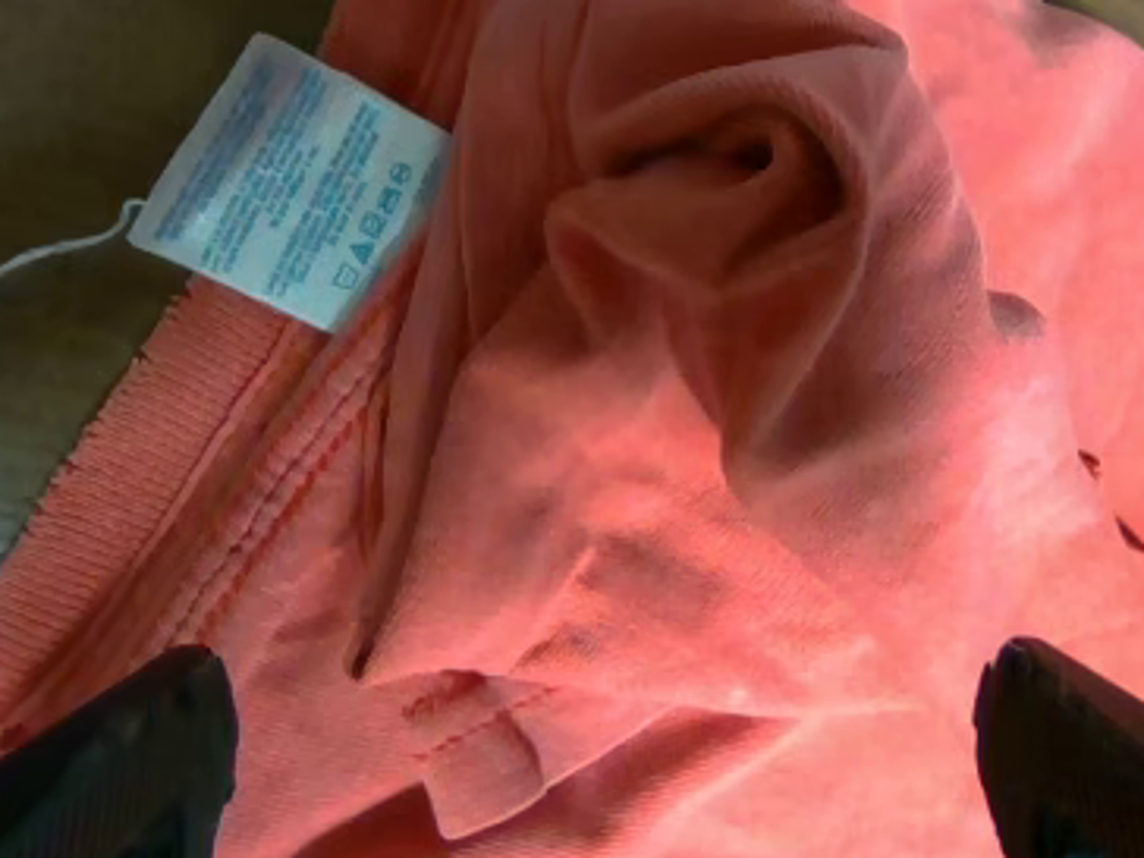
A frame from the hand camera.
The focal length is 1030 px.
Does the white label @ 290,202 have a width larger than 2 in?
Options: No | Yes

No

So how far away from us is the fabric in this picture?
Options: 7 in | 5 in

5 in

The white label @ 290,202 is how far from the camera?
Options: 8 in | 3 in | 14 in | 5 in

5 in

